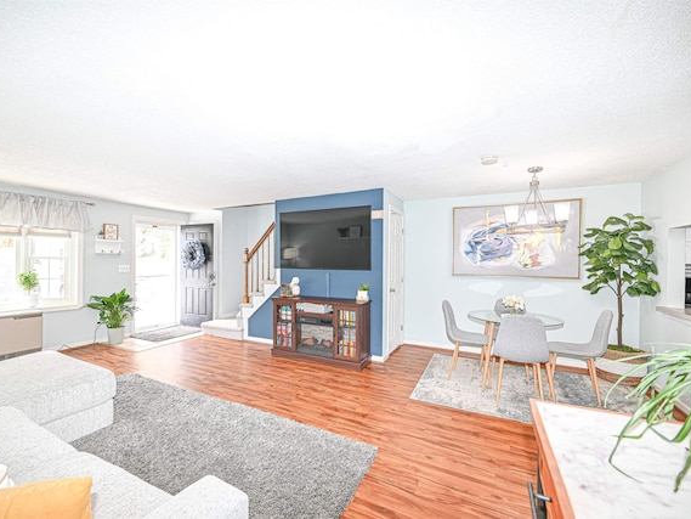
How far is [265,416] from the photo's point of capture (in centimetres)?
267

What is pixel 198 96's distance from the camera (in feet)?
5.98

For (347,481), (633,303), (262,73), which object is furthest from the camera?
(633,303)

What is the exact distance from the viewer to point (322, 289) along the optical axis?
466cm

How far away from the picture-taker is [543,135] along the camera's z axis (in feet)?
7.91

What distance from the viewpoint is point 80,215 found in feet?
15.1

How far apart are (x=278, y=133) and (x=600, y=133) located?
2.40 m

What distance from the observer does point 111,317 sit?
4.79m

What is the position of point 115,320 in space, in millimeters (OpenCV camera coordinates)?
(-3650, 963, 4804)

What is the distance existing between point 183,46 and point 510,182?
367 cm

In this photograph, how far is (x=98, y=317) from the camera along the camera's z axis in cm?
492

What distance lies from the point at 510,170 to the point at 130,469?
410 centimetres

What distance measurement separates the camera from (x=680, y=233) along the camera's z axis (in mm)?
3211

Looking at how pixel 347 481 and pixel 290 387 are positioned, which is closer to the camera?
pixel 347 481

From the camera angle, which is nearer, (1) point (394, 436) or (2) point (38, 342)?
(1) point (394, 436)

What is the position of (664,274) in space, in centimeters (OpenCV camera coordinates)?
(329, 15, 333)

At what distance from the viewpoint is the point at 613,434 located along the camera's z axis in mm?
1081

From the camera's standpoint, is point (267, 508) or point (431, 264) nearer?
point (267, 508)

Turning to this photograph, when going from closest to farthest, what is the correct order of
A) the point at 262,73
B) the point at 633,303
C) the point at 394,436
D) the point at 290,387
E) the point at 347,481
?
the point at 262,73 → the point at 347,481 → the point at 394,436 → the point at 290,387 → the point at 633,303

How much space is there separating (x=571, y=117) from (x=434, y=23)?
54.8 inches

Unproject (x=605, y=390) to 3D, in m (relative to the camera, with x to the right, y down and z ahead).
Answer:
(2.67, 1.35, 3.29)

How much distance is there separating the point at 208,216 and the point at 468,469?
606cm

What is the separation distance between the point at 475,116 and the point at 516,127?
1.29 feet
